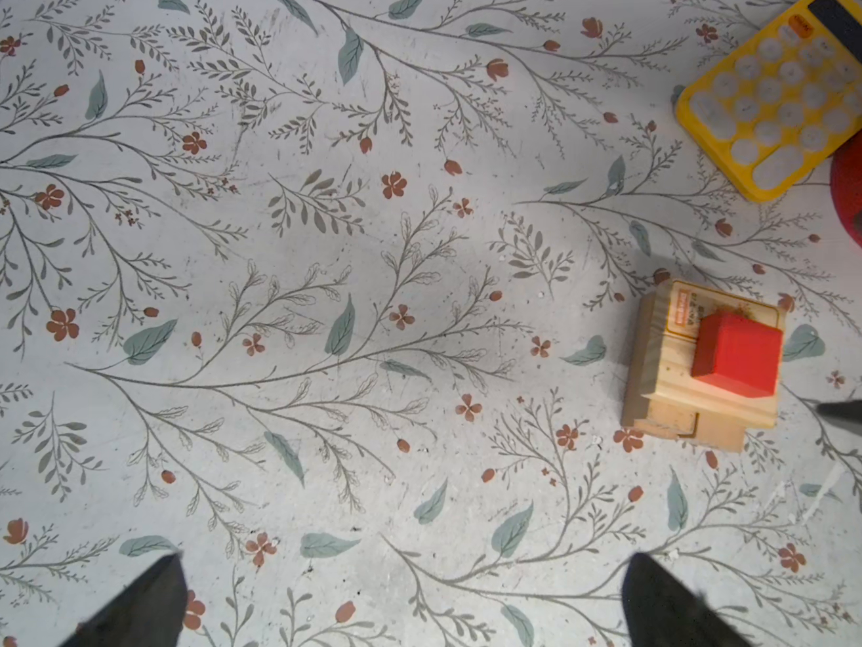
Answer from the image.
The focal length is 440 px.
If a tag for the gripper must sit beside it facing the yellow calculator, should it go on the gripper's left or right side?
right
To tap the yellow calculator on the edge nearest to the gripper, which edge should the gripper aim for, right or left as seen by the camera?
left
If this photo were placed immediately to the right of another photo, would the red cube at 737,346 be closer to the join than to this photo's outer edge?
no
